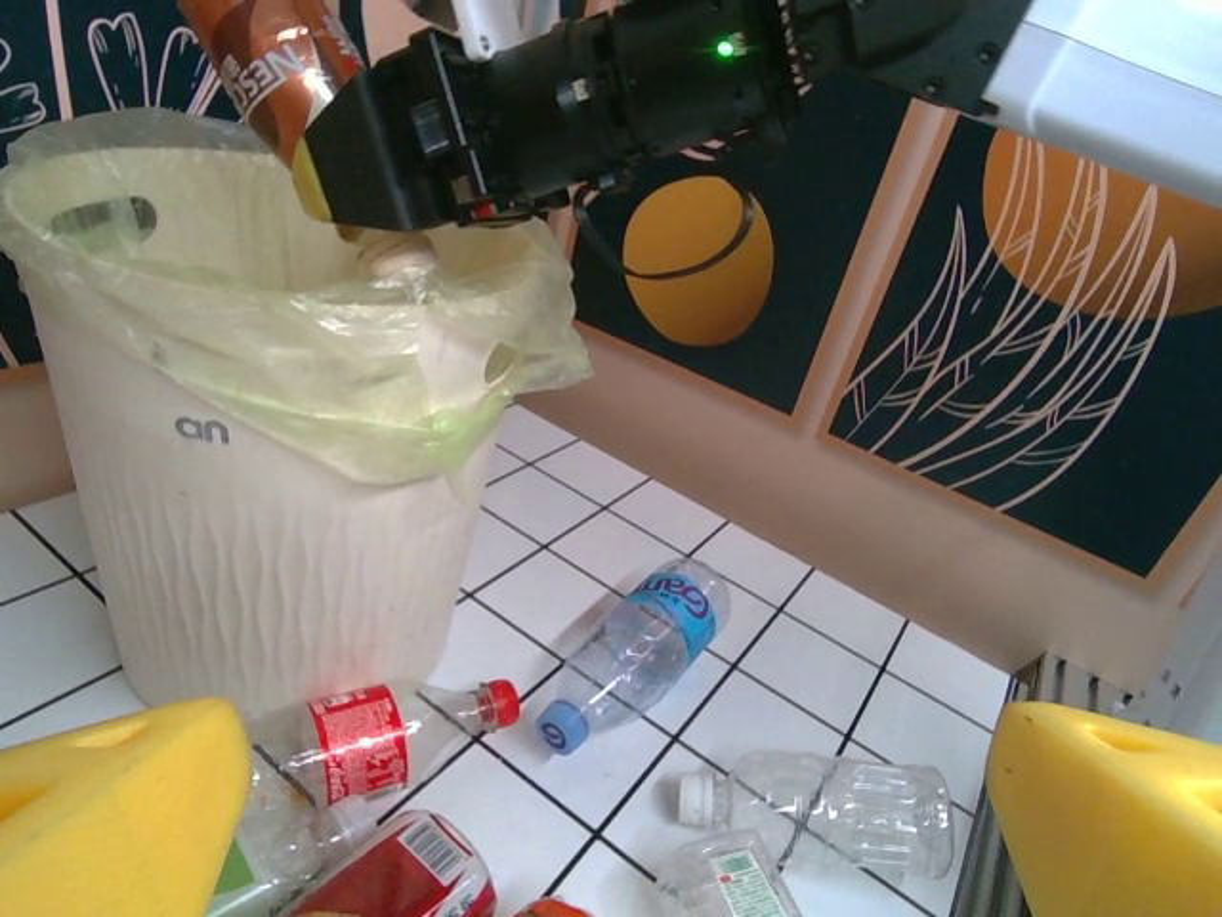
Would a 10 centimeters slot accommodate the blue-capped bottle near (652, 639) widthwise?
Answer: Yes
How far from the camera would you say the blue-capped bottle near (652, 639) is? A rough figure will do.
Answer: 53 centimeters
